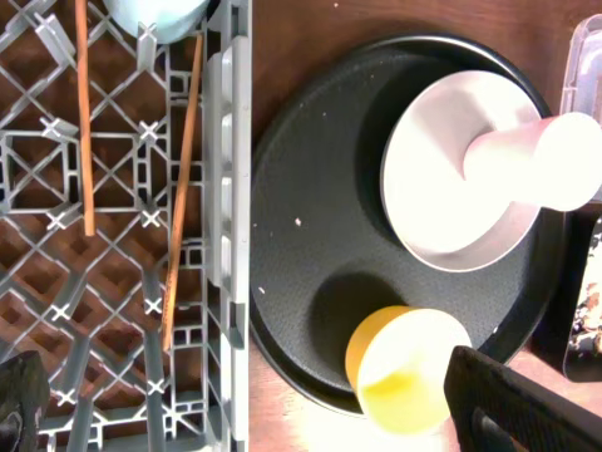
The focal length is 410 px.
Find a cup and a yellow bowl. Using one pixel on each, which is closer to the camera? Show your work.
Cup: at (539, 162), depth ≈ 31.2 cm
Yellow bowl: at (403, 340), depth ≈ 39.0 cm
Compare the depths: 31.2 < 39.0
Closer: cup
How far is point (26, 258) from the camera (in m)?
0.294
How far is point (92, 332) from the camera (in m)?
0.317
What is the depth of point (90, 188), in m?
0.293
